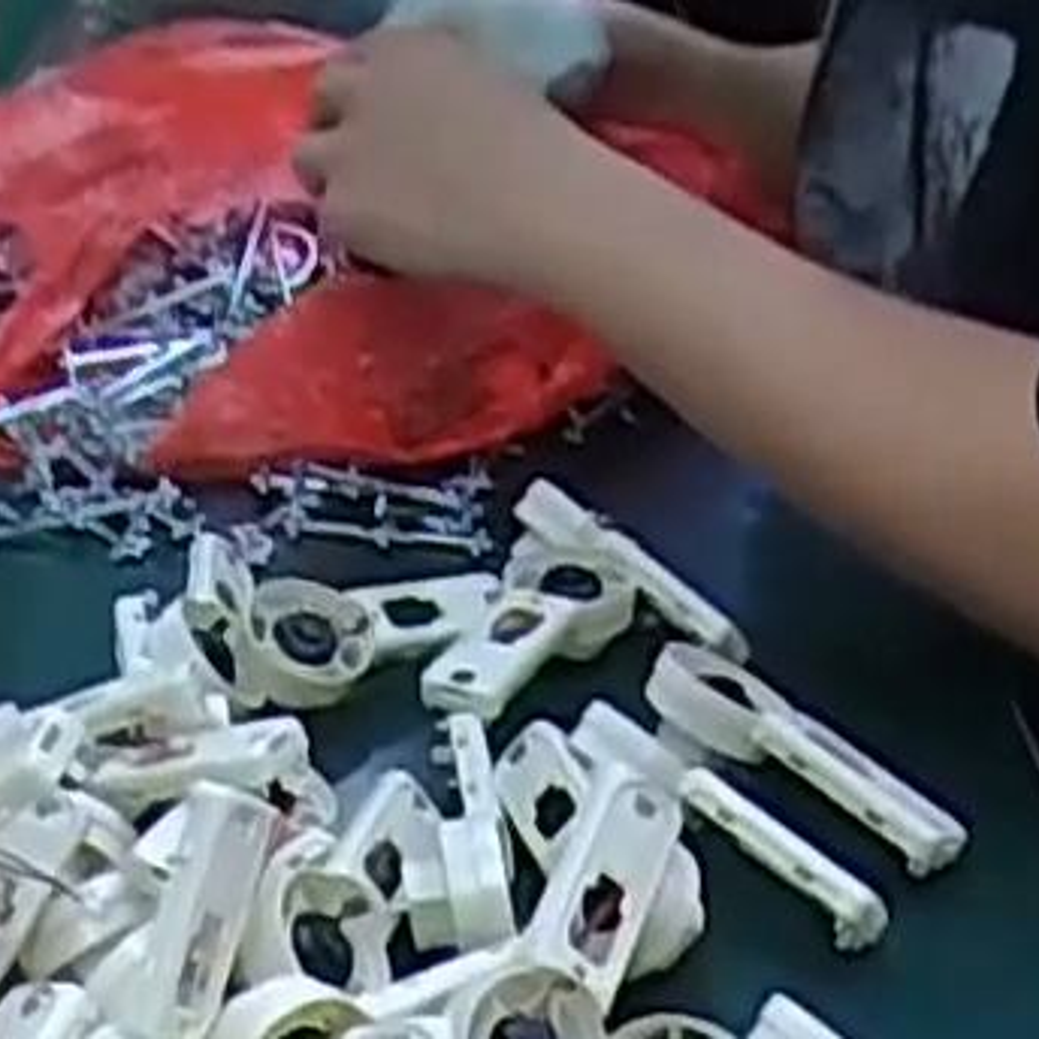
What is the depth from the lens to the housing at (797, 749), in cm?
51.9
